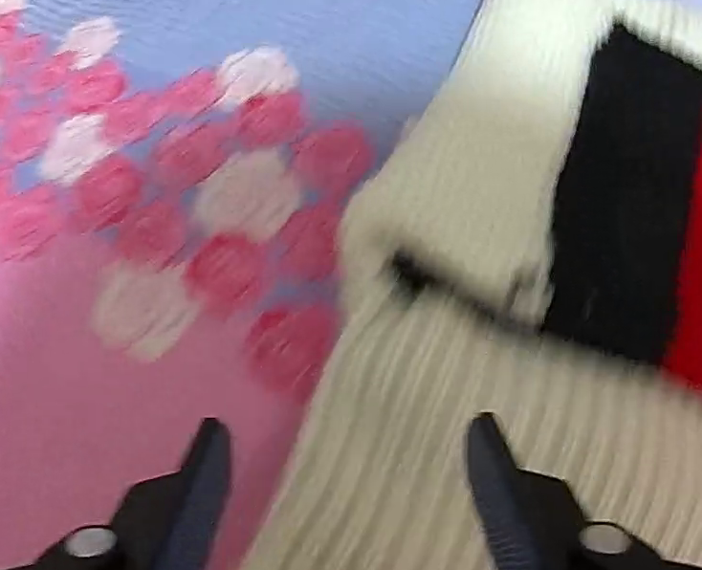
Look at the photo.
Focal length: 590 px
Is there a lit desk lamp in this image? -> No.
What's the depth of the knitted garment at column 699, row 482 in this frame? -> Approx. 6.1 inches.
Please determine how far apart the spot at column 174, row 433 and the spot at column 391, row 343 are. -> Approx. 2.9 inches.
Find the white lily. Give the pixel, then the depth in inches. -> I don't see any white lily in this image.
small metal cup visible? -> No.
